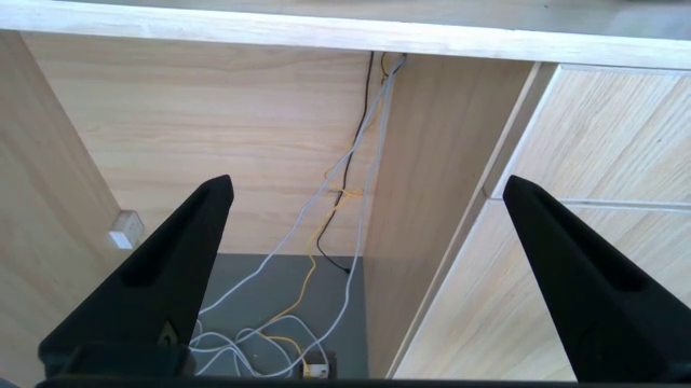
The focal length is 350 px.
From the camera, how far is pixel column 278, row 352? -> Looks like 1.004 m.
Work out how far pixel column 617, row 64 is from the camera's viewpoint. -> About 0.221 m from the camera.
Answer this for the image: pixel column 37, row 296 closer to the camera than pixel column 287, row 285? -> Yep.
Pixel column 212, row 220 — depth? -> It's 0.113 m away.
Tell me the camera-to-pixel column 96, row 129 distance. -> Its depth is about 0.846 m.
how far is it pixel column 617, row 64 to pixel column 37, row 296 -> 1.039 m or so.
